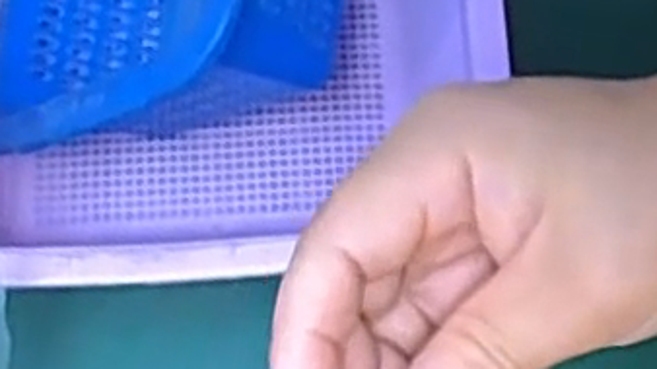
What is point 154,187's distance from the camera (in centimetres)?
50.3

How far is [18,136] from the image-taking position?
0.460 meters

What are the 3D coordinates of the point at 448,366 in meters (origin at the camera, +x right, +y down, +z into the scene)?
(0.025, 0.039, 0.267)

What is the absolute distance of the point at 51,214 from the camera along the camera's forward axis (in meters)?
0.499

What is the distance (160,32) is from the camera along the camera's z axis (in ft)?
1.751

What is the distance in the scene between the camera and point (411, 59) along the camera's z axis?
1.618ft

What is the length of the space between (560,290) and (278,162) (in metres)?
0.259

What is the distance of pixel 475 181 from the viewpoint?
260 millimetres

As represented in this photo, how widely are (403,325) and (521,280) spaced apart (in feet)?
0.141

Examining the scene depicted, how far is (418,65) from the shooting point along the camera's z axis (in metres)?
0.487

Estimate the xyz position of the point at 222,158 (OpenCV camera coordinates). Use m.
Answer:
(-0.042, -0.010, 0.504)

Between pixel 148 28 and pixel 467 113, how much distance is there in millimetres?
290

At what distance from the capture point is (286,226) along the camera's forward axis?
0.502 m

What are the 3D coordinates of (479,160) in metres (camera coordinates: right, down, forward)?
(0.031, -0.005, 0.259)

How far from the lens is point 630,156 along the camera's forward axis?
0.257 meters
